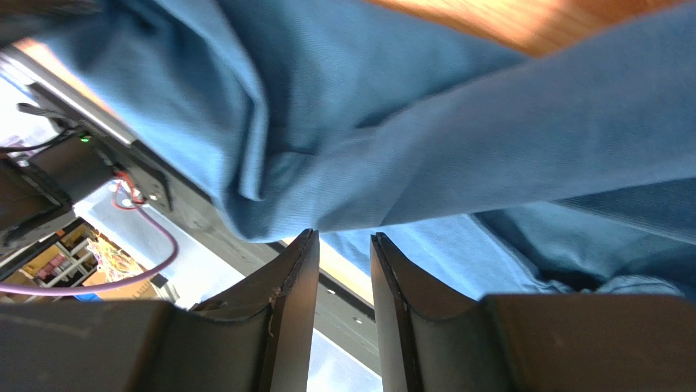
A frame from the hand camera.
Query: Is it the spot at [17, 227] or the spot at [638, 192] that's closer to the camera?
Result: the spot at [638, 192]
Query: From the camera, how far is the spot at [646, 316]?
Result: 1.3 inches
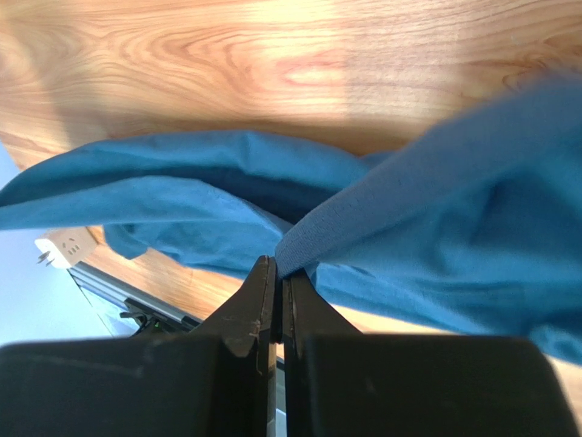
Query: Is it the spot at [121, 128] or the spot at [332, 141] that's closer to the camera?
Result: the spot at [332, 141]
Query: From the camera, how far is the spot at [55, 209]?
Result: 13.3 inches
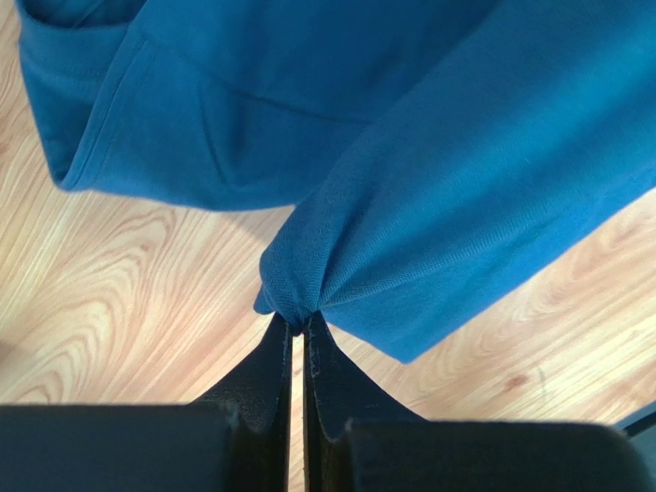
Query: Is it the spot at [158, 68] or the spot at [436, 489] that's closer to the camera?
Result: the spot at [436, 489]
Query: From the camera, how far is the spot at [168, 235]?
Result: 9.4 inches
